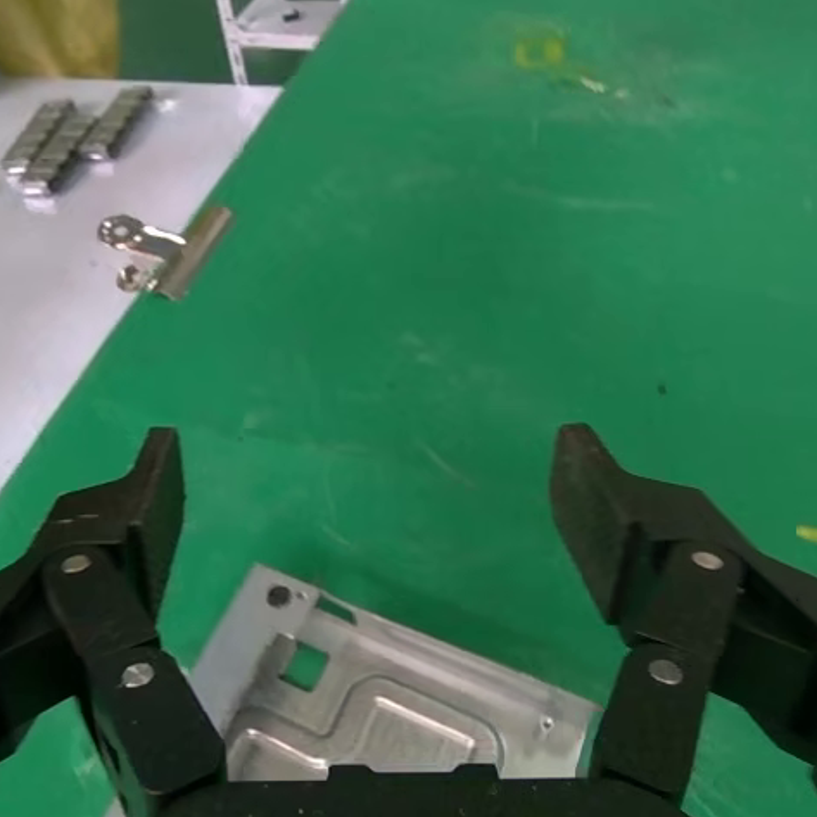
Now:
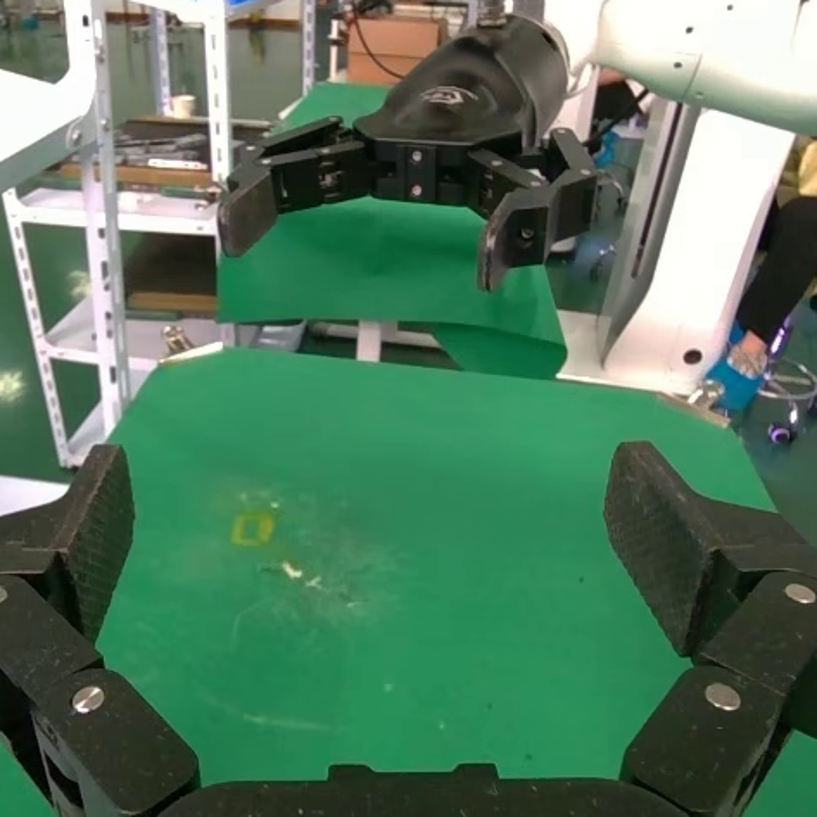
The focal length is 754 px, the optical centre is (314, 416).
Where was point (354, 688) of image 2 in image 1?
[688, 175]
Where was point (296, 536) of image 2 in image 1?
[593, 56]
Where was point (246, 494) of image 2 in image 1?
[523, 25]
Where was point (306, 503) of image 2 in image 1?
[599, 27]
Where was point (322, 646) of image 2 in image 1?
[641, 142]
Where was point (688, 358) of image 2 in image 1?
out of view
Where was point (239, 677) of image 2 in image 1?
[545, 169]
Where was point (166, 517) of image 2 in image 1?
[434, 46]
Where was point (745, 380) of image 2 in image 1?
out of view
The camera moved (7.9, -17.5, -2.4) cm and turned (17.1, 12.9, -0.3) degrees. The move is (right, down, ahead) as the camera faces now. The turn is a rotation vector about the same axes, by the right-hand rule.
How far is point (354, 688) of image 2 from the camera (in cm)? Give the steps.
In image 1: (688, 175)
Lens distortion: small
Without the rotation = (688, 175) rotated by (-17.1, -12.9, 0.3) degrees = (483, 419)
Shift in y = 419 - 688 = -269 px
Pixels from centre = 419 - 416 = 3 px
Depth = (focal length * move down - pixels from centre * move ahead) / shift = (754 * (-17.5) - 3 * (-2.4)) / (-269) = (-13195 - (-7.2)) / (-269) = -13187.8 / (-269) = 49.0 cm
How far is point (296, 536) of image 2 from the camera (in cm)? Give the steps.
In image 1: (593, 56)
Lens distortion: small
Without the rotation = (593, 56) rotated by (-17.1, -12.9, 0.3) degrees = (397, 317)
Shift in y = 317 - 536 = -219 px
Pixels from centre = 317 - 416 = -99 px
Depth = (focal length * move down - pixels from centre * move ahead) / shift = (754 * (-17.5) - (-99) * (-2.4)) / (-219) = (-13195 - 237.6) / (-219) = -13432.6 / (-219) = 61.3 cm
